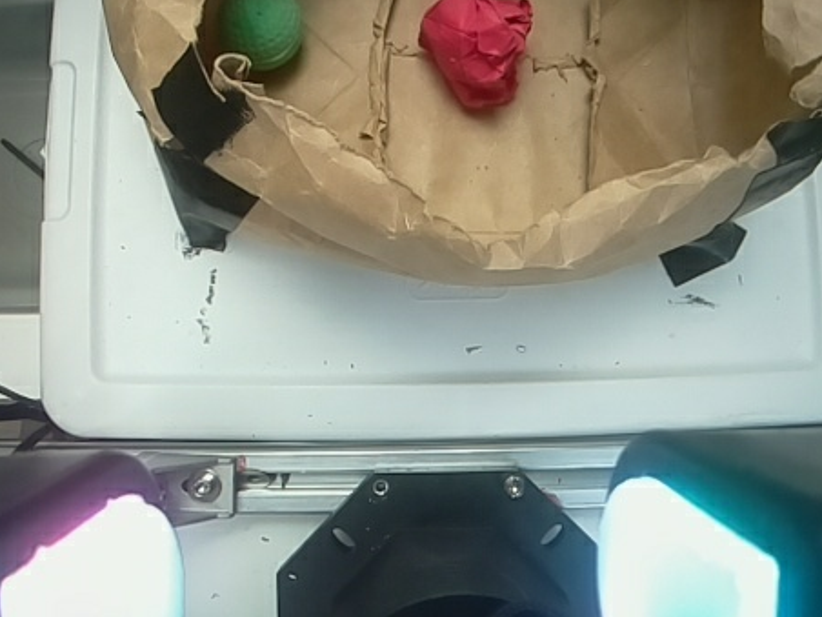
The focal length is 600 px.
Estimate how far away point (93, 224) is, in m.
0.294
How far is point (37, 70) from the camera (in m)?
0.317
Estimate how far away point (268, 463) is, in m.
0.281
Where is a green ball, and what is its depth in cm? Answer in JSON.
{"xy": [259, 10], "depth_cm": 26.6}
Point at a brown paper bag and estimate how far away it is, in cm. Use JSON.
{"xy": [675, 46], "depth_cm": 28.9}
